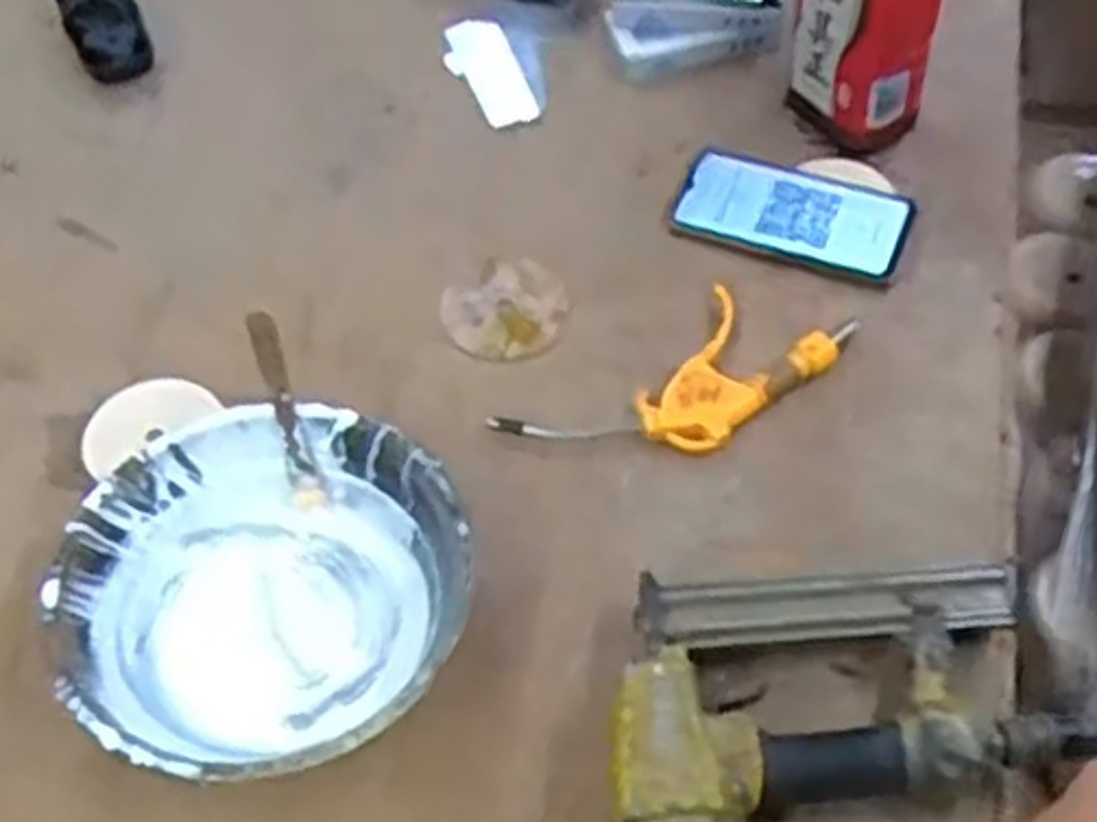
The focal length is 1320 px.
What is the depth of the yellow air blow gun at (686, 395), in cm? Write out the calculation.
Endpoints: (486, 426), (856, 321)
Real size ≈ 24.1 cm
Size in pixels = sqrt((856 - 486)^2 + (426 - 321)^2) = 385 px
Distance = focal length * real size / size in pixels = 1320 * 24.1 / 385 = 82.6 cm
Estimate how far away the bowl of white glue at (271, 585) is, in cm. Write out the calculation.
Endpoints: (38, 593), (470, 590)
Real size ≈ 24.0 cm
Size in pixels = sqrt((470 - 38)^2 + (593 - 590)^2) = 432 px
Distance = focal length * real size / size in pixels = 1320 * 24.0 / 432 = 73.3 cm
